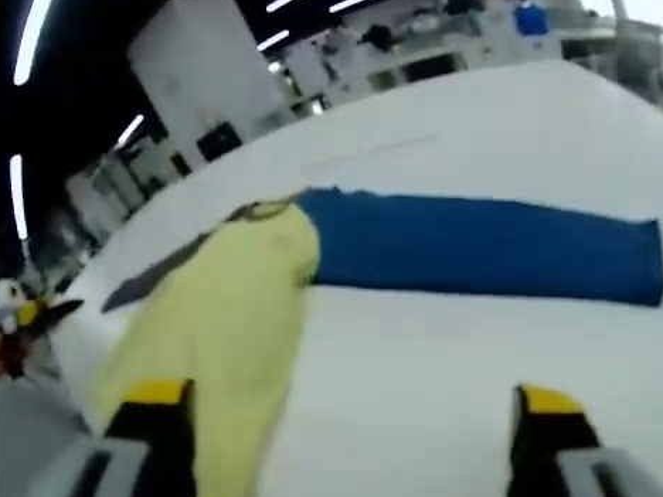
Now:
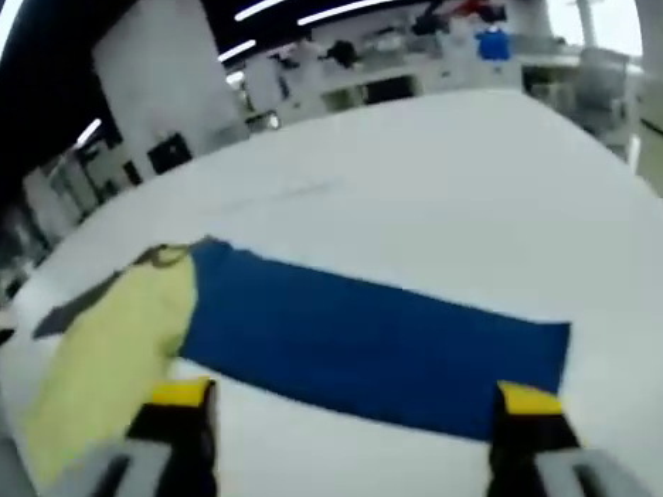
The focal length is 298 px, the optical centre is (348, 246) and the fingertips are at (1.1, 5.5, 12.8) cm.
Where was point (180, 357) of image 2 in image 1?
[313, 284]
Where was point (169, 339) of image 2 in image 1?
[301, 266]
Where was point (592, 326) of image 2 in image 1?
out of view
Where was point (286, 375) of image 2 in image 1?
[438, 277]
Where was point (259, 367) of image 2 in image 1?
[412, 273]
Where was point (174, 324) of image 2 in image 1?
[303, 255]
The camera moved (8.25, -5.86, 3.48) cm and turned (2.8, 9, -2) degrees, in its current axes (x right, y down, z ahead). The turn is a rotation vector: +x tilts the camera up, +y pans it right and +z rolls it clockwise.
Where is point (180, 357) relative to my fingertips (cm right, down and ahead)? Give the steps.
Match in image 1: (313, 284)
Lens distortion: too large to triangulate
Depth ≈ 23.7 cm
Right of the camera ≈ -16.0 cm
Down from the camera ≈ 10.6 cm
From the fingertips = (right, down, depth) - fingertips = (-16.0, 10.6, 23.7) - (1.1, 5.5, 12.8) = (-17.1, 5.1, 10.9) cm
Between the fingers? no
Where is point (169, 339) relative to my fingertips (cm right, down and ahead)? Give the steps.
Match in image 1: (301, 266)
Lens distortion: too large to triangulate
Depth ≈ 24.7 cm
Right of the camera ≈ -17.8 cm
Down from the camera ≈ 9.3 cm
From the fingertips = (right, down, depth) - fingertips = (-17.8, 9.3, 24.7) - (1.1, 5.5, 12.8) = (-18.9, 3.8, 11.9) cm
Between the fingers? no
